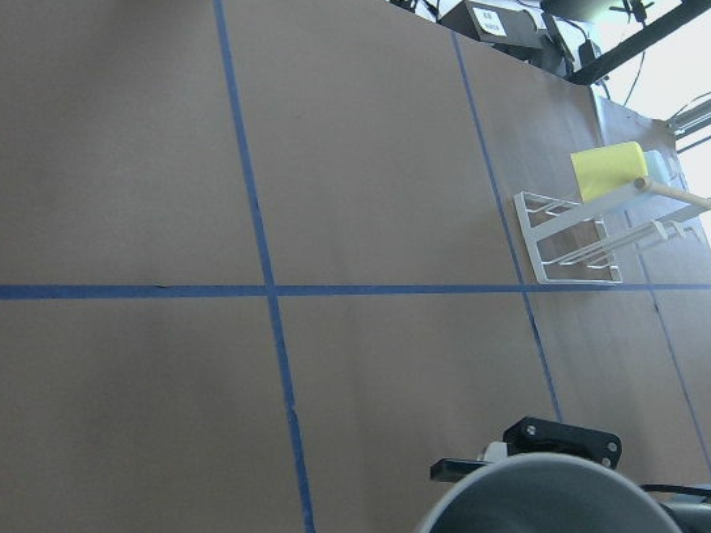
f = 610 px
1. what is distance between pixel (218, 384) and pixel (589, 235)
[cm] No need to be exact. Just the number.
71
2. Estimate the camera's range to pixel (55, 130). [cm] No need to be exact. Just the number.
45
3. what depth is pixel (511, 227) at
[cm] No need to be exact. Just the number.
82
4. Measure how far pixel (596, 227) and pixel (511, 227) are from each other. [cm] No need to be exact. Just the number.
25
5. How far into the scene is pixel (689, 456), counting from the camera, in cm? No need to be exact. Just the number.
94
